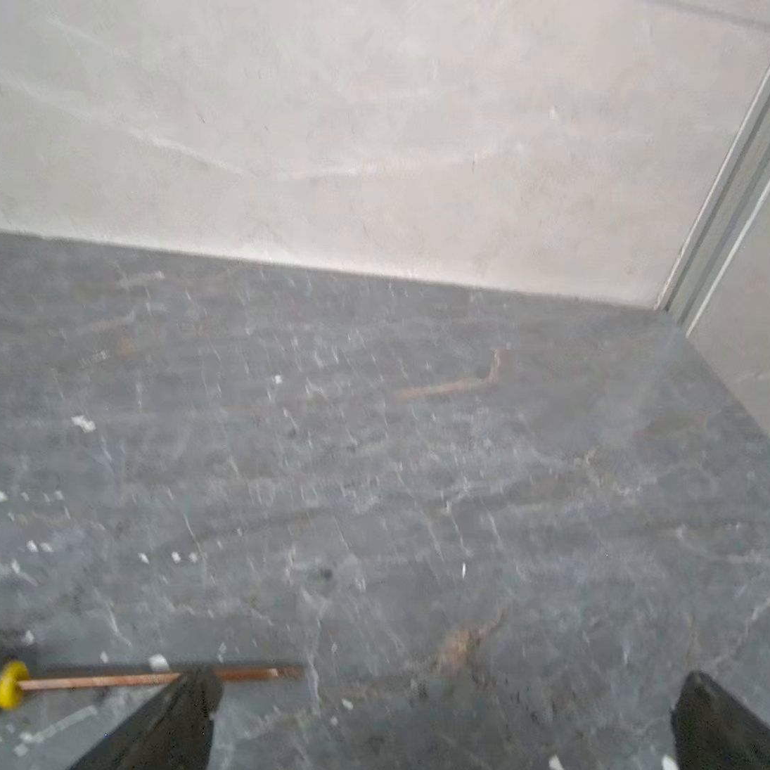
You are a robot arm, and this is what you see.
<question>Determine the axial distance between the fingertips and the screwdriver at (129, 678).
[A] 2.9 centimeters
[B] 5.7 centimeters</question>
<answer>B</answer>
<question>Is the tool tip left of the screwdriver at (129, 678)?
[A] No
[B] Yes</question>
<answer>A</answer>
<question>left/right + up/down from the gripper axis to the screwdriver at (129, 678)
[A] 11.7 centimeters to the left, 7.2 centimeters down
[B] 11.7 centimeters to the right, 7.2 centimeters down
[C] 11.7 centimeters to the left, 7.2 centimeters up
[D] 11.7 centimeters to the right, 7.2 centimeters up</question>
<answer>A</answer>
